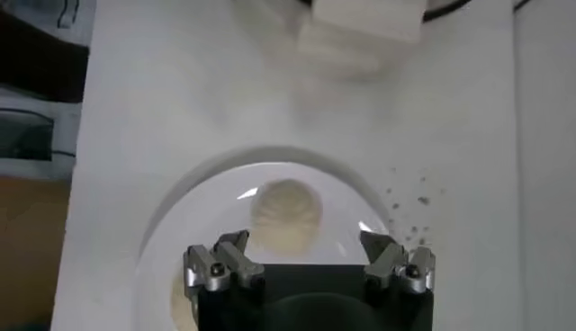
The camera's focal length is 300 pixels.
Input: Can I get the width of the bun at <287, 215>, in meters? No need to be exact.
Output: 0.08 m
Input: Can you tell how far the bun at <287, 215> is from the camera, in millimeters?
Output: 345 mm
